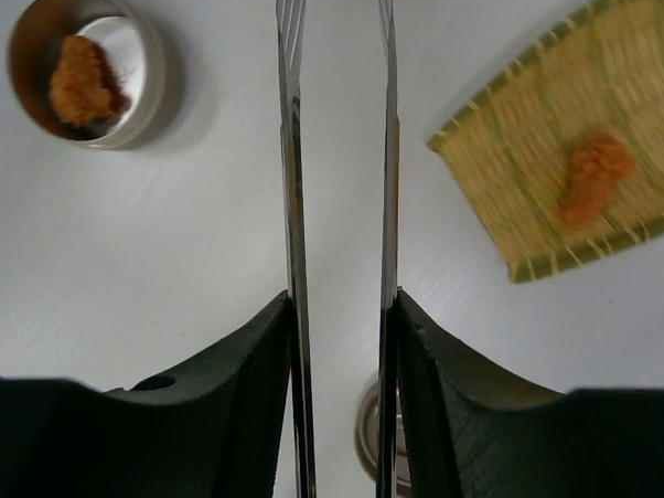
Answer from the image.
After spinning the image a half circle, would the yellow woven tray at column 619, row 70 lie right or left of centre?
Left.
If the camera turned toward the orange food chunk at column 603, row 161 and badly overshot, from which edge of the view would the orange food chunk at column 603, row 161 leave, left or right?
Left.
